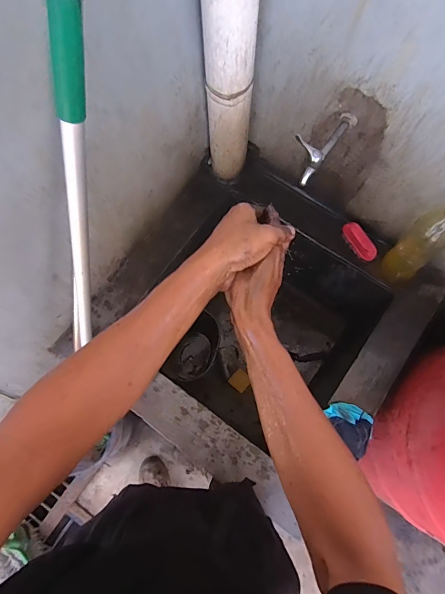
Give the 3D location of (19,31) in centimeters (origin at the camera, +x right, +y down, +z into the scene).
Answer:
(-25.5, -33.3, 47.2)

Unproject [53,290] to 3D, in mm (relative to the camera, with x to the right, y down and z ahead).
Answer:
(-391, -15, 866)

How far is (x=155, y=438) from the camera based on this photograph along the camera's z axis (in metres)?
1.45

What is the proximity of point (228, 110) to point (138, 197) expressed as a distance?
1.012ft

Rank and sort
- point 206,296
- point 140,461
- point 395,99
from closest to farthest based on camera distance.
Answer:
point 206,296 → point 395,99 → point 140,461

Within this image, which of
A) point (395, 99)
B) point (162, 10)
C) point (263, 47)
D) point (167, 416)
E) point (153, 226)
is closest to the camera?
point (162, 10)

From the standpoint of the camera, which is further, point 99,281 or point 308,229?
point 308,229

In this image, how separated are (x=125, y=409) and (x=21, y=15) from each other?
49.1 cm

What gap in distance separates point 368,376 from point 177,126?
1018 millimetres

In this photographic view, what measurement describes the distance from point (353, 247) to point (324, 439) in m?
0.89

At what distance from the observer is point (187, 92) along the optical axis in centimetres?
87.8

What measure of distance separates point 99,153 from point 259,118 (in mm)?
481

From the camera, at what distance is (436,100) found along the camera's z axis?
0.69 metres

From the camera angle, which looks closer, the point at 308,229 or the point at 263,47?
the point at 263,47

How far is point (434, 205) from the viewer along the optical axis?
0.89 meters

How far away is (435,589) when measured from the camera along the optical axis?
151.5cm

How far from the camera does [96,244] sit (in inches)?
36.69

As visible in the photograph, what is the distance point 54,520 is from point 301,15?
1.68m

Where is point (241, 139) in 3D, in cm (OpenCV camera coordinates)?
(5.1, -42.3, 101.2)

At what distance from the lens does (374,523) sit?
1.063 ft

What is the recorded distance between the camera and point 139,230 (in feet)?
3.50

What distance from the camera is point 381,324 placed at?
4.290ft

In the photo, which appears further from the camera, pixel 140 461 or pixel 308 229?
pixel 140 461
